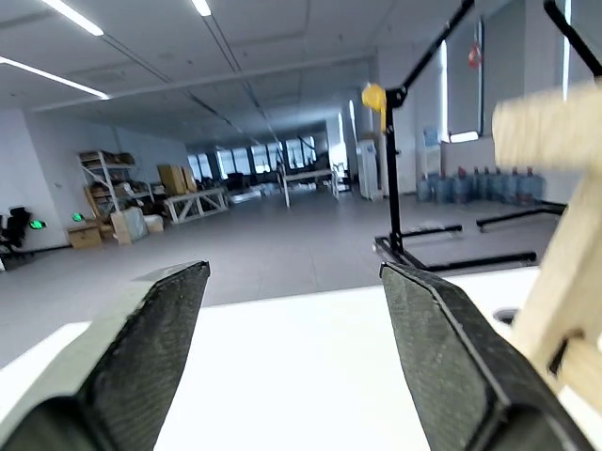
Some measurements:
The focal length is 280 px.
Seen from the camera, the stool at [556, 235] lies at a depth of 0.131 m.
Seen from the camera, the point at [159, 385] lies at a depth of 0.067 m.
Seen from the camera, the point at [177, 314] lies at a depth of 0.076 m.
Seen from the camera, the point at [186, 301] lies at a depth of 0.083 m.
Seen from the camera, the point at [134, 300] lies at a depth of 0.065 m.
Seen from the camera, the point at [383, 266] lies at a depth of 0.099 m.
